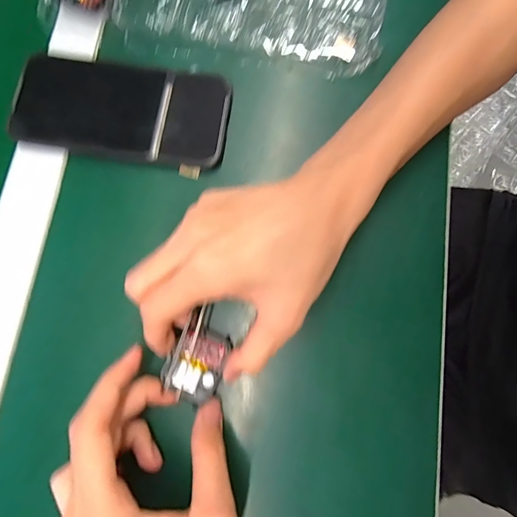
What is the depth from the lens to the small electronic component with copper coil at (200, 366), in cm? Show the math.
Edge pixels: (209, 329), (181, 400)
Real span across the view ≈ 5.2 cm
Span in the image = √((209 - 181)² + (400 - 329)²) = 76 px
Focal length ≈ 370 px
Distance from the camera = focal length · real span / span in the image = 370 · 5.2 / 76 = 25.3 cm
